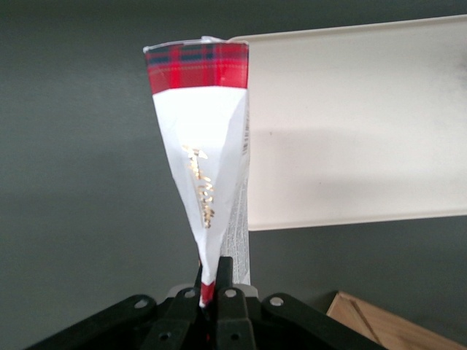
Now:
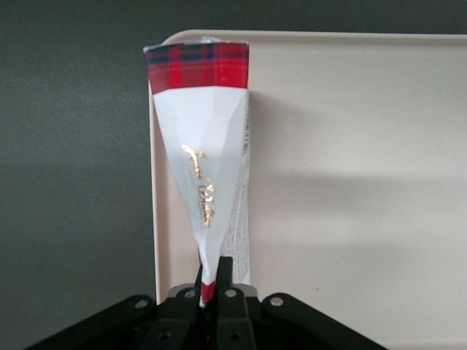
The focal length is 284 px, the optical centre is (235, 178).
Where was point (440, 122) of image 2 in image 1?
[386, 74]
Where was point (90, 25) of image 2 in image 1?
[179, 39]
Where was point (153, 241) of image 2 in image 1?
hidden
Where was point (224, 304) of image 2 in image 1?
on the gripper
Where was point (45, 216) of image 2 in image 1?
[160, 150]
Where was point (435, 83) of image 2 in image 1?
[381, 51]
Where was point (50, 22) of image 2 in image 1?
[159, 40]
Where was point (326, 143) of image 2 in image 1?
[317, 93]
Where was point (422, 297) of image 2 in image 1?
[385, 184]
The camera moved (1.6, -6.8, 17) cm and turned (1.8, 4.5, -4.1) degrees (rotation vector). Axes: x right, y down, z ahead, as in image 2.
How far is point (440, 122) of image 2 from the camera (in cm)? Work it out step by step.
Same point in image 1: (386, 74)
Lens distortion: small
Without the rotation = (386, 74) rotated by (-1.8, -4.5, 4.1) degrees = (363, 97)
Disparity in x = 363 − 440 = -77 px
Pixels from centre = 363 − 235 = 128 px
Depth = (focal length × move right − pixels from centre × move ahead) / disparity = (284 × 1.6 − 128 × 17) / (-77) = (454.4 − 2176) / (-77) = -1721.6 / (-77) = 22.4 cm
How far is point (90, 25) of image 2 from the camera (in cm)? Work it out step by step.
Same point in image 1: (179, 39)
Lens distortion: small
Without the rotation = (179, 39) rotated by (-1.8, -4.5, 4.1) degrees = (166, 43)
Disparity in x = 166 − 90 = 76 px
Pixels from centre = 166 − 235 = -69 px
Depth = (focal length × move right − pixels from centre × move ahead) / disparity = (284 × 1.6 − (-69) × 17) / 76 = (454.4 − (-1173)) / 76 = 1627.4 / 76 = 21.4 cm
